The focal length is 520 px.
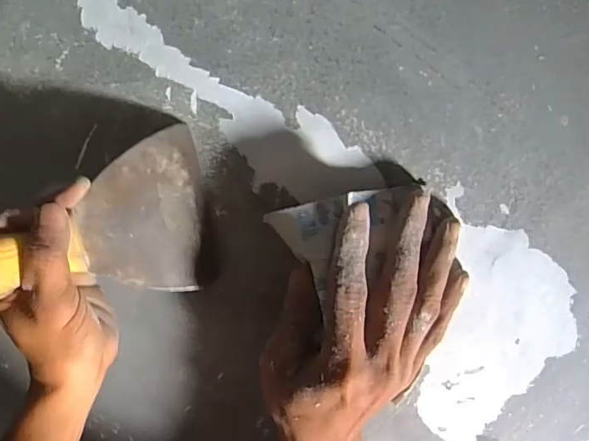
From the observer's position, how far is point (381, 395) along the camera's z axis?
0.260 meters

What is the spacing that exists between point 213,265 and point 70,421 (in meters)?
0.126

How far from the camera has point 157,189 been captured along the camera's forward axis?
0.913 ft

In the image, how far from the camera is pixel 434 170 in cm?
26.1

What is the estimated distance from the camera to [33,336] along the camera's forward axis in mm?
244

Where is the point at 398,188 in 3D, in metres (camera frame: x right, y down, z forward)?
(0.056, -0.016, 0.268)

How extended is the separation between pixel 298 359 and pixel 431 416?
12.0cm

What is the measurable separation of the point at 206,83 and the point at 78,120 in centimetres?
9.1

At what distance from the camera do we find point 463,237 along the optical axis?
0.270 meters

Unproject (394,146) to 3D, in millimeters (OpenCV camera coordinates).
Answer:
(53, -36, 261)

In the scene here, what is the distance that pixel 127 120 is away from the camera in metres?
0.290

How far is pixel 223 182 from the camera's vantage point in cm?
28.9

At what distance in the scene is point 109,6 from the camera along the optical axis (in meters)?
0.263

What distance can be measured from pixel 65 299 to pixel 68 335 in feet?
0.069

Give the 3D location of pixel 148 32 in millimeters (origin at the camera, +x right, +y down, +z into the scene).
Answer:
(-76, -105, 265)

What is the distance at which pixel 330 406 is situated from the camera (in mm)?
258

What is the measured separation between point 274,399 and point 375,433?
0.098m
